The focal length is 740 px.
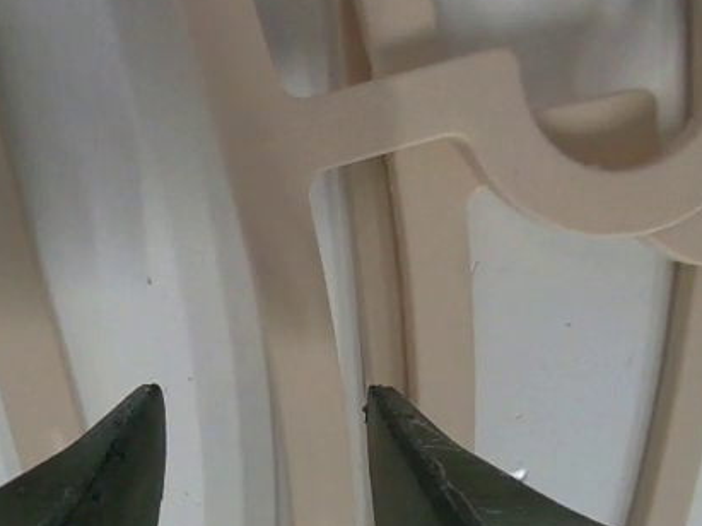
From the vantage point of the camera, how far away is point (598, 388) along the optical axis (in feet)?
0.720

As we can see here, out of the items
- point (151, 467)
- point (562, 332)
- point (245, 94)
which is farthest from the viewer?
point (562, 332)

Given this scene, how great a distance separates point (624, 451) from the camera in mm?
225

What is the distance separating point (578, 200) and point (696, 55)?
0.051 m

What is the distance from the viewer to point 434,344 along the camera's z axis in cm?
19.1

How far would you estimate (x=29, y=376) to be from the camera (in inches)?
6.55

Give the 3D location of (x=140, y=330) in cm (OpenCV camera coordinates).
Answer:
(-5.2, 1.7, 17.5)

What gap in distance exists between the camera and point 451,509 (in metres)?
0.084

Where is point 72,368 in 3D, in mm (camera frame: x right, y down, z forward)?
(-68, 25, 171)

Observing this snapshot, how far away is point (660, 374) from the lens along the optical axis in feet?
0.740

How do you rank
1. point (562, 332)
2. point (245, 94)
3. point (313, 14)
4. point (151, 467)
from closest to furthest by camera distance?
point (151, 467) < point (245, 94) < point (313, 14) < point (562, 332)

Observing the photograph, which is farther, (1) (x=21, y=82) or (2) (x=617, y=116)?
(2) (x=617, y=116)

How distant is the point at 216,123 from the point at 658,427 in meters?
0.160

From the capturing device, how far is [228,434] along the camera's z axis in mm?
185

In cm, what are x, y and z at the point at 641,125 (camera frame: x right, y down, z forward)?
(7.0, -3.3, 19.1)

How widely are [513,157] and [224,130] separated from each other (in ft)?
0.218

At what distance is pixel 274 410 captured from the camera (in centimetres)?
18.6

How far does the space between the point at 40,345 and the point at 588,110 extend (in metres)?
0.144

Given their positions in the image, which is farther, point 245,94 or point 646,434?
point 646,434

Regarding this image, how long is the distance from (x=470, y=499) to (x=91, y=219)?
0.117 meters

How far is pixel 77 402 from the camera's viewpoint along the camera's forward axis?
17.2 centimetres

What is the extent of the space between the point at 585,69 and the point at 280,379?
11.5 centimetres

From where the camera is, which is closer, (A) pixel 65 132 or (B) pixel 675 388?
(A) pixel 65 132
